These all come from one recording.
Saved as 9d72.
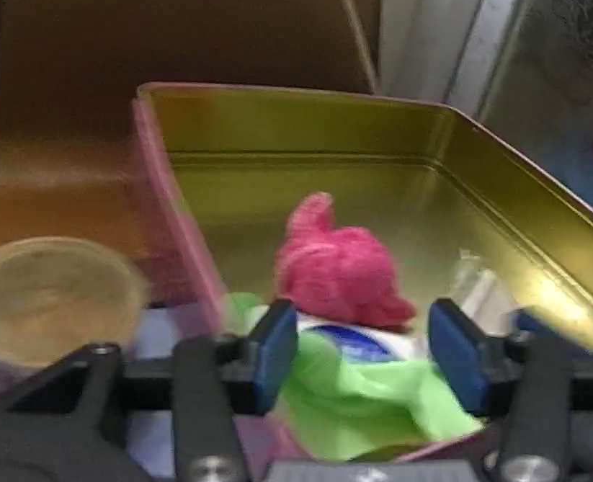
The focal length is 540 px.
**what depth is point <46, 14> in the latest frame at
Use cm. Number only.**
31.8

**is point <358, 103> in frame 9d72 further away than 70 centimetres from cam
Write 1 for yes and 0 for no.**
0

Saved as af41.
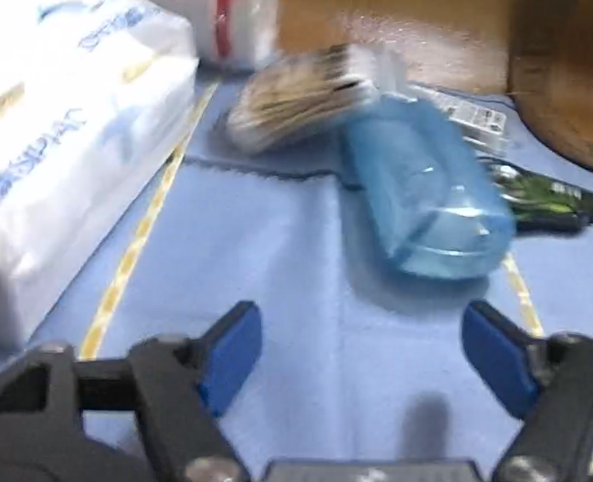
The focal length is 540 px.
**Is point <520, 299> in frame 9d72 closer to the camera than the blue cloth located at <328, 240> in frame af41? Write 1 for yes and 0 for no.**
0

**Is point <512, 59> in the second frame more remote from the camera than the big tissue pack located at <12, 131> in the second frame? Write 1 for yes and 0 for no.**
1

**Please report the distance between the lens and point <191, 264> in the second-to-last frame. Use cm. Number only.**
22.4

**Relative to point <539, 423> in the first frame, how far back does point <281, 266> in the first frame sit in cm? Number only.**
22.3

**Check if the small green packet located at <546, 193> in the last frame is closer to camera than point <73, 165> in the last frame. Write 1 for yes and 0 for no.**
0

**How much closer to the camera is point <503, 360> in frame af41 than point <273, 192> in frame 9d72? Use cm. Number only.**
30.6

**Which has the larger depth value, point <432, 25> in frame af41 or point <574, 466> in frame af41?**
point <432, 25> in frame af41

